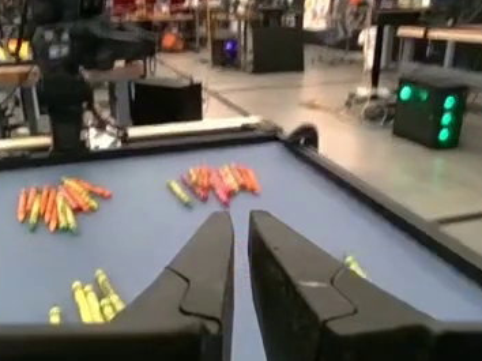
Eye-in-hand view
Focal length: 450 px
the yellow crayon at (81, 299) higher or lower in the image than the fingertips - lower
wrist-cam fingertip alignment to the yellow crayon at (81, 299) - 109 millimeters left / 187 millimeters down
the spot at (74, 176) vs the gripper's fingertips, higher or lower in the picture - higher
